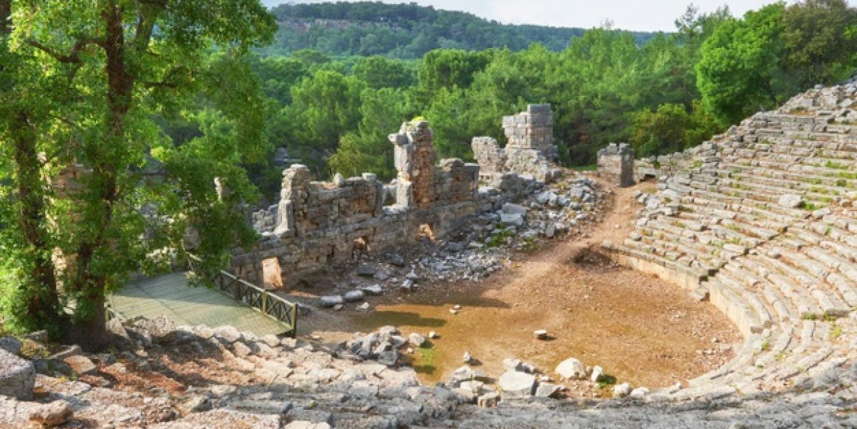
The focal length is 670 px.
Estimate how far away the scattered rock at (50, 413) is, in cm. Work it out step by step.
Endpoints: (28, 420), (72, 408)
Actual size ≈ 34.8 cm
Size in pixels = sqrt((72 - 28)^2 + (420 - 408)^2) = 46 px
Depth = focal length * actual size / size in pixels = 670 * 34.8 / 46 = 506.9 cm
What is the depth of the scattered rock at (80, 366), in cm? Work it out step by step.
Endpoints: (63, 359), (96, 371)
Actual size ≈ 40.5 cm
Size in pixels = sqrt((96 - 63)^2 + (371 - 359)^2) = 35 px
Depth = focal length * actual size / size in pixels = 670 * 40.5 / 35 = 775.3 cm
